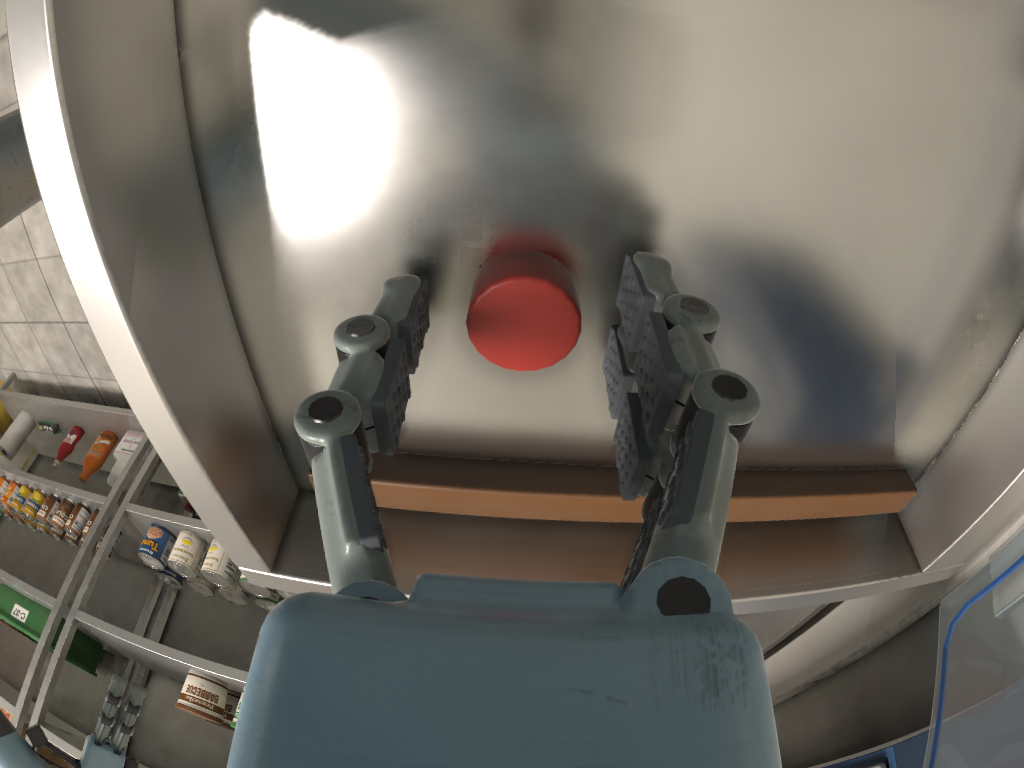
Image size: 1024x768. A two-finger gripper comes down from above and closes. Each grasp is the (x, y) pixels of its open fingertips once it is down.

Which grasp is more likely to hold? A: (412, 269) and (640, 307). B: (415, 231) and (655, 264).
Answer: A

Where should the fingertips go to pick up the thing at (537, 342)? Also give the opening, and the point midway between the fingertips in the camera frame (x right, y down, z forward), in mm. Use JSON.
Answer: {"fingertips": [[437, 301], [613, 306]], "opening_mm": 55, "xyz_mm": [4, -25, 151]}

